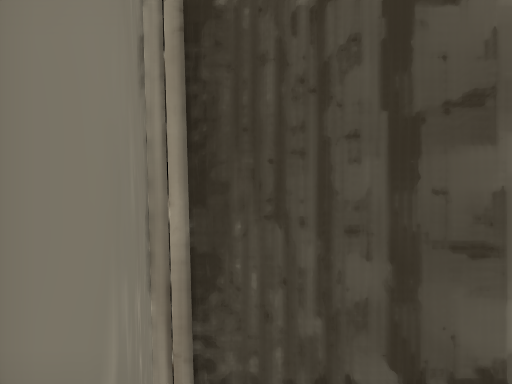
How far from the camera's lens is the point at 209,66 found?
1.253 feet

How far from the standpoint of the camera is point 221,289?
0.349 meters

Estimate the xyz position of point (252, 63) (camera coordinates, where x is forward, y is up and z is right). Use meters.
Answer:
(0.224, 0.122, -0.003)

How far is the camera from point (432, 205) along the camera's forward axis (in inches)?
3.29

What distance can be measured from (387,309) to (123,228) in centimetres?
11.1

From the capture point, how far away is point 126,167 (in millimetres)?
99

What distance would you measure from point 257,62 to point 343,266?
0.186 meters

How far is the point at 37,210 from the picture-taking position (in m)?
0.021

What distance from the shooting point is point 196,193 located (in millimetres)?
523

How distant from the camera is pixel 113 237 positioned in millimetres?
61

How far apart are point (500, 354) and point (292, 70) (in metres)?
0.167

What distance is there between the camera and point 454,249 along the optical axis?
0.078m

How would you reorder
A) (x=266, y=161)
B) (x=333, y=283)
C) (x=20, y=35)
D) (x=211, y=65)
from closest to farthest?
(x=20, y=35) < (x=333, y=283) < (x=266, y=161) < (x=211, y=65)

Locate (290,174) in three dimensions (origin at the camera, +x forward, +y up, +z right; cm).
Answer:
(16.8, 1.2, 2.5)

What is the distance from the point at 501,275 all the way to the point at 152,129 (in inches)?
27.94

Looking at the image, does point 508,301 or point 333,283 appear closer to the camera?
point 508,301

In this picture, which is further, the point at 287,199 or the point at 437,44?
the point at 287,199

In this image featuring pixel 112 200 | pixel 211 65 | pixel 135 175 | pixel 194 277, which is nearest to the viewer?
pixel 112 200

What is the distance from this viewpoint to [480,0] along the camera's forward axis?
70 mm

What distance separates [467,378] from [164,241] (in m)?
0.671

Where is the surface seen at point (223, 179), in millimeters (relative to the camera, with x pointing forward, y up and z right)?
(325, 17, -45)

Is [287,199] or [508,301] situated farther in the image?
[287,199]

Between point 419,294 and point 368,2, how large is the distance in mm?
125
